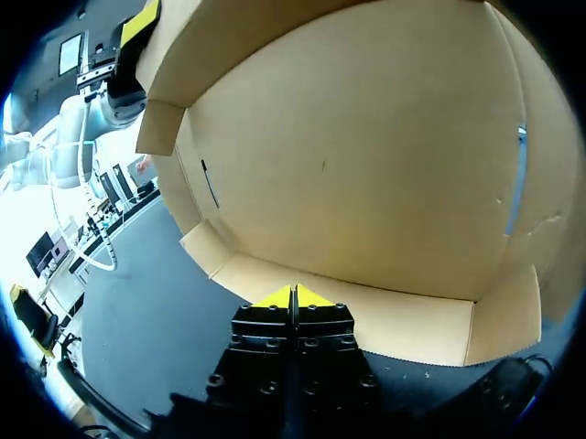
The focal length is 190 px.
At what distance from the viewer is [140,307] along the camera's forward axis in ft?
0.436

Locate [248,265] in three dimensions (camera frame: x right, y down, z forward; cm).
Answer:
(-3.9, 3.8, 15.6)

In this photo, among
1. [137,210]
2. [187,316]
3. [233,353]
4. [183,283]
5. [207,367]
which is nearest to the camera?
[233,353]

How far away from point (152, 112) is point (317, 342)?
18.4 centimetres

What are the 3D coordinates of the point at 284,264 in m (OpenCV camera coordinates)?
(-0.008, 0.034, 0.144)

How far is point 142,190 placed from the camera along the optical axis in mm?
1020

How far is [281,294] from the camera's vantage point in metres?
0.099

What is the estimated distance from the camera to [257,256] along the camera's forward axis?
159mm

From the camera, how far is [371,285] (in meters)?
0.109

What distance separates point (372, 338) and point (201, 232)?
160mm

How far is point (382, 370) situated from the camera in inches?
2.48

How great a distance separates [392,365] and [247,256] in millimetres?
140

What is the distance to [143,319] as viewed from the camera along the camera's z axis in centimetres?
11.9

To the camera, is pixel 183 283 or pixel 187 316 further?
pixel 183 283

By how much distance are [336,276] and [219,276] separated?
98 millimetres

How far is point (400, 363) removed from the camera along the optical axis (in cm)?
6.2

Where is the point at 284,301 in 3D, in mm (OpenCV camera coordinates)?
(-5, 41, 92)

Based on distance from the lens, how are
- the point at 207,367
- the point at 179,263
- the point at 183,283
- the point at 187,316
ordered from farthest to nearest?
the point at 179,263
the point at 183,283
the point at 187,316
the point at 207,367

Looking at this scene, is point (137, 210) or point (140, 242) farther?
point (137, 210)

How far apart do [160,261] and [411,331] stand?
0.263 m

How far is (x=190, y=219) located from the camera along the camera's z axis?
18.8cm

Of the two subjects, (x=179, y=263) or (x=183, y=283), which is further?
(x=179, y=263)

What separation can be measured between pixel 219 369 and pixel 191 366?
0.062 m
